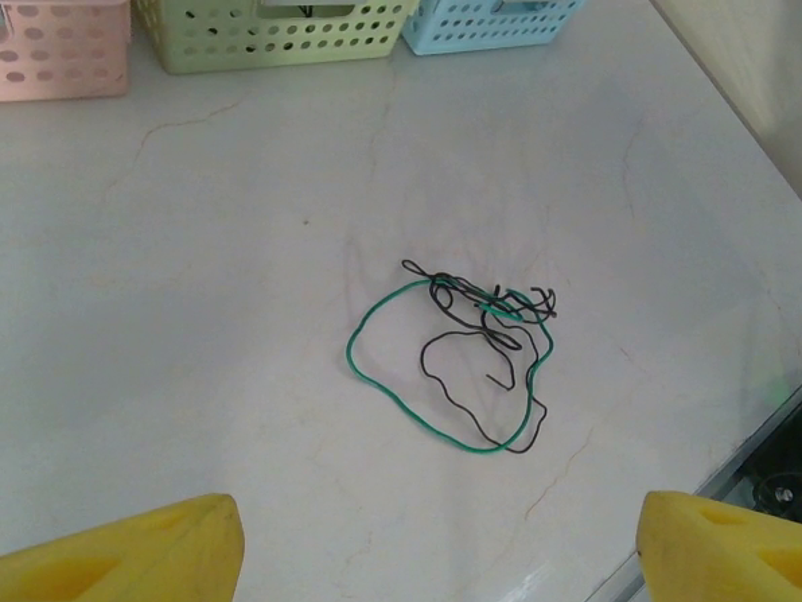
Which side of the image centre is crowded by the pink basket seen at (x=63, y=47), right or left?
left

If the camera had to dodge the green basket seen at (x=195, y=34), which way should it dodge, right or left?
right

